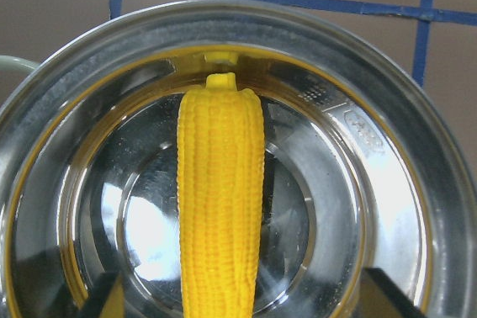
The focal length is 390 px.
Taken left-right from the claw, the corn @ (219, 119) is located 0.7 centimetres left.
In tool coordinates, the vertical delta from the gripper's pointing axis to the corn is 6.3 centimetres up.
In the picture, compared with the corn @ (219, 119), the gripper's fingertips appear lower.
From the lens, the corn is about 20.5 centimetres away.
